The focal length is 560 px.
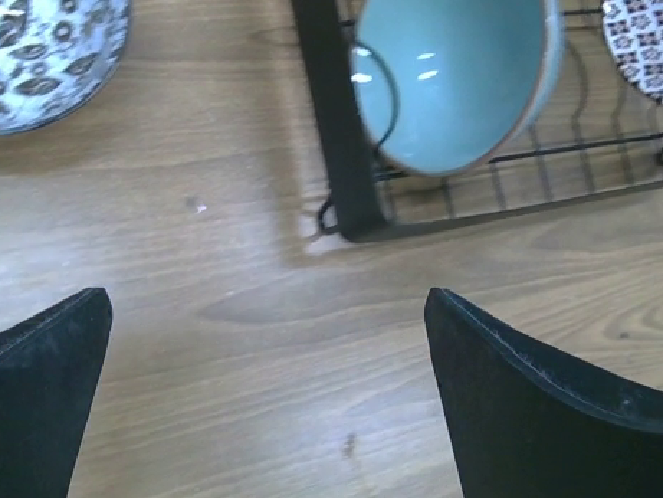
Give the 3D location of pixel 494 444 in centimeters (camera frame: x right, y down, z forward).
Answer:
(2.9, 3.5, 10.5)

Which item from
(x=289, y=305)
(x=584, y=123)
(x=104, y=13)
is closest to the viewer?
(x=104, y=13)

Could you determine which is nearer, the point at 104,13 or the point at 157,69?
the point at 104,13

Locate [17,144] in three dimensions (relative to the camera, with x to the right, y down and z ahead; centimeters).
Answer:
(-15.2, -5.0, 25.9)

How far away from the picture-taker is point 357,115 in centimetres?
24.8

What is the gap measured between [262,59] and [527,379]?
266mm

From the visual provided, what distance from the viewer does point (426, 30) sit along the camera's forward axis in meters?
0.300

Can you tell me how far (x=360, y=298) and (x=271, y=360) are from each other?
2.40 inches

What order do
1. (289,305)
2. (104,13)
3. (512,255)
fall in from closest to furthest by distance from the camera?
(104,13) → (289,305) → (512,255)

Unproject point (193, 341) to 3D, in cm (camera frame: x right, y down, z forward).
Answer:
(-7.0, 4.7, 28.0)

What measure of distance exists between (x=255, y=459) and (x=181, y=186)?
5.68 inches

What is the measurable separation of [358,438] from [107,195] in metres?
0.183

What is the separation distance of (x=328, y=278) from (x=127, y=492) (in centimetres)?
14.6

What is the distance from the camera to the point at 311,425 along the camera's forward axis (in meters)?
0.298

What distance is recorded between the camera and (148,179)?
28.1 cm

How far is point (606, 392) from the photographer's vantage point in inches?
3.28

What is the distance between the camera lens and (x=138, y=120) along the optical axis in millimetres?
283

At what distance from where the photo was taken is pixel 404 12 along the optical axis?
299mm

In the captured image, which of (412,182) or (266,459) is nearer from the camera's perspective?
(266,459)

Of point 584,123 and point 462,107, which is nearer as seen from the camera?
point 462,107

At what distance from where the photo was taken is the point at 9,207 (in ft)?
0.836

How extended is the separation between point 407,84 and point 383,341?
0.144 m

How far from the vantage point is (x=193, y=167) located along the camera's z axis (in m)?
0.291
